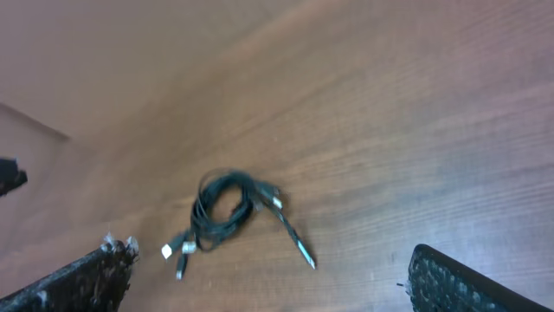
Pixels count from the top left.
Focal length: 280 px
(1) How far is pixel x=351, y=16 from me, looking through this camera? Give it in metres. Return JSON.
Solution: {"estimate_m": 0.443}
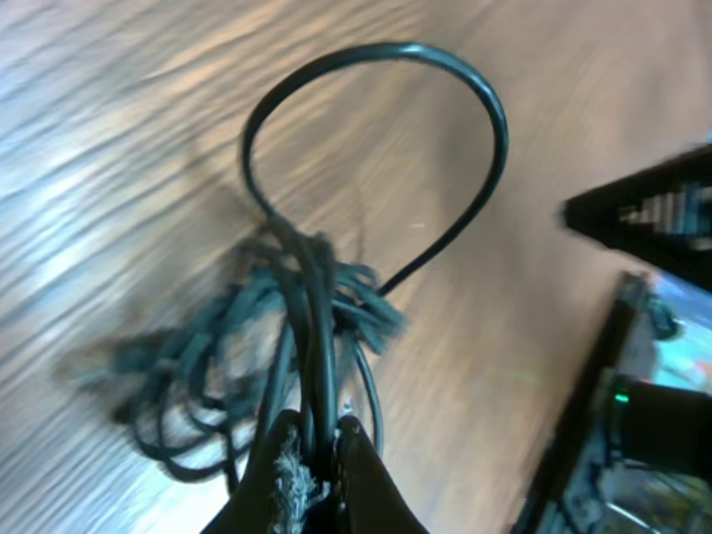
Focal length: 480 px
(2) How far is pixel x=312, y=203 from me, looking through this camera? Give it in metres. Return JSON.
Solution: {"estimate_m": 0.235}
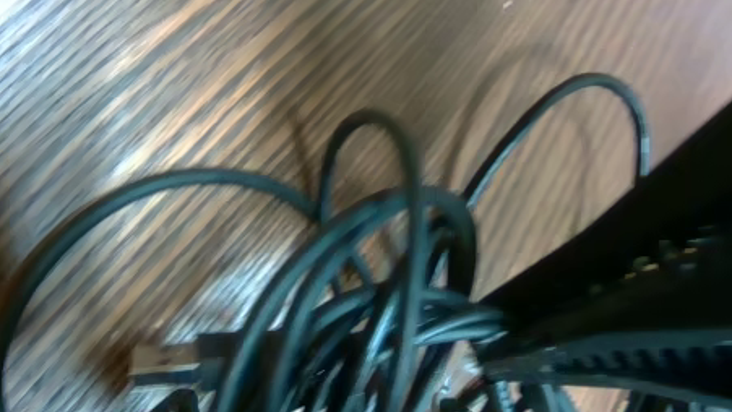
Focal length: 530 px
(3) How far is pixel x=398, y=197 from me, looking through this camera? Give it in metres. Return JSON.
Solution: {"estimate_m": 0.123}
